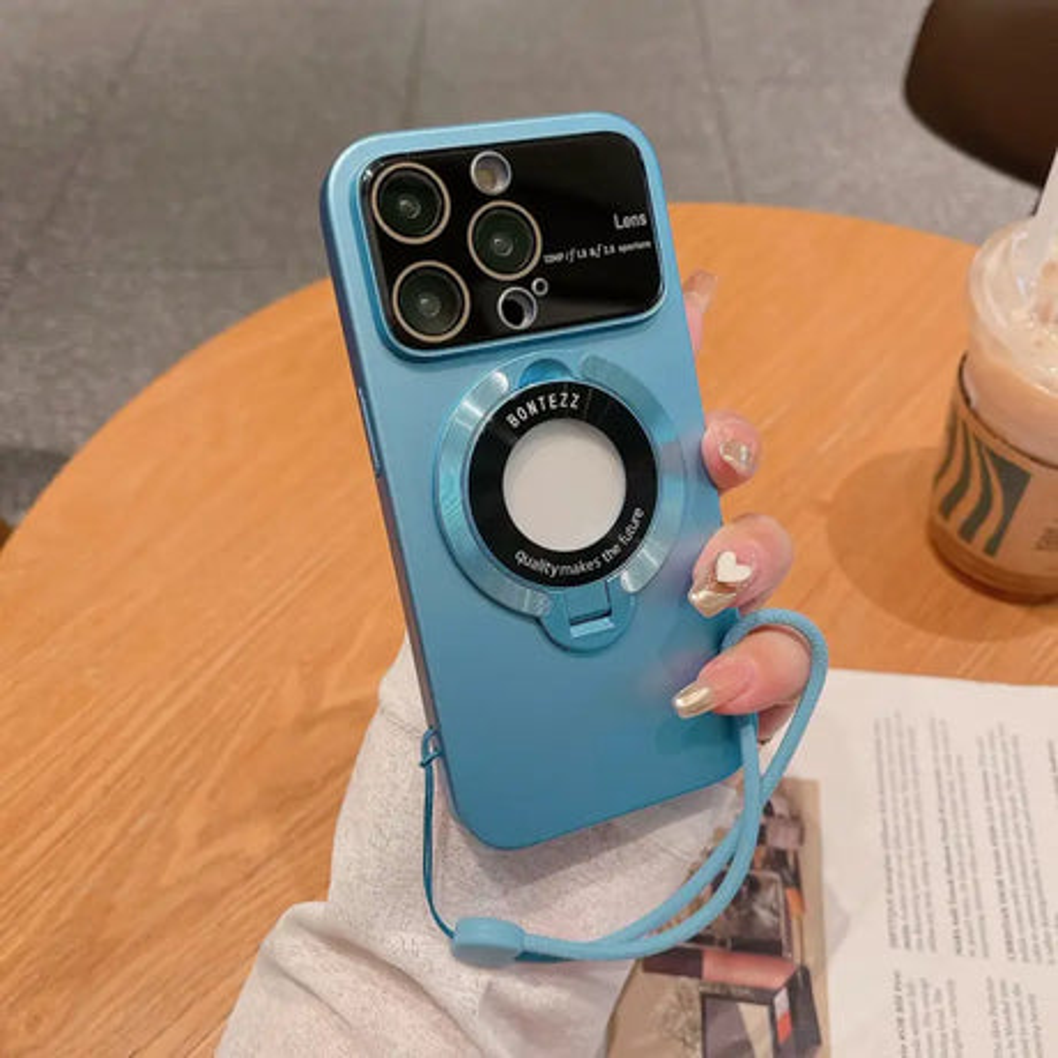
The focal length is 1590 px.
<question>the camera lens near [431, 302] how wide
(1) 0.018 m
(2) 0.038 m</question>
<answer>(1) 0.018 m</answer>
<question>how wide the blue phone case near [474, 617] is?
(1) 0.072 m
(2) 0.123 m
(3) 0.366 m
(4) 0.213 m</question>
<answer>(1) 0.072 m</answer>
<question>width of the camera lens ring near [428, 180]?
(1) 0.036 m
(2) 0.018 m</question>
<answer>(2) 0.018 m</answer>
